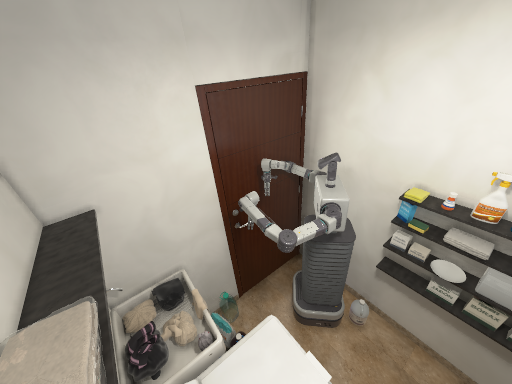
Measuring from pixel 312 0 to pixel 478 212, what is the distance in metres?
1.70

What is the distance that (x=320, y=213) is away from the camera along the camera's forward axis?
4.500ft

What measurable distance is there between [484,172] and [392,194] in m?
0.49

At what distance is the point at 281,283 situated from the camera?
245.1 cm

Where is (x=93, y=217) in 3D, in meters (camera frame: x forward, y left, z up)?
(1.069, 0.840, -0.132)

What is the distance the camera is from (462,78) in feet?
3.39

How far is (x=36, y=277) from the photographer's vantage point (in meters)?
0.76

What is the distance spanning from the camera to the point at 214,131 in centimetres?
140.6

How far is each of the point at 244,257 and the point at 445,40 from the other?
2.09 m

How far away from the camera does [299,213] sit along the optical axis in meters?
2.43

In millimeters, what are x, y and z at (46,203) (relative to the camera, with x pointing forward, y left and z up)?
(1016, 1029, -56)

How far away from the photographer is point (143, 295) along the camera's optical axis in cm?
149.7

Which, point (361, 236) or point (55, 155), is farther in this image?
point (361, 236)

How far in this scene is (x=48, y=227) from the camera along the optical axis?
3.365 ft

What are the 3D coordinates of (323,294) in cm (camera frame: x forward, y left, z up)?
(185.1, -60.4, -91.7)

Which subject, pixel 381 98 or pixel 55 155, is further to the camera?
pixel 381 98

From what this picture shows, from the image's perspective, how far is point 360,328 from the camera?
1.98 meters

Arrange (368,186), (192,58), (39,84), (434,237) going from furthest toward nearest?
(368,186) → (434,237) → (192,58) → (39,84)

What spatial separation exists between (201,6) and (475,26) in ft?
4.33

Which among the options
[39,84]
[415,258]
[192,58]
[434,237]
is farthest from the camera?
[415,258]

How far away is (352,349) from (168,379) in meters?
1.59

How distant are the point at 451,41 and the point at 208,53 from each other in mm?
1253

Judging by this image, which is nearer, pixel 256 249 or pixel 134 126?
pixel 134 126
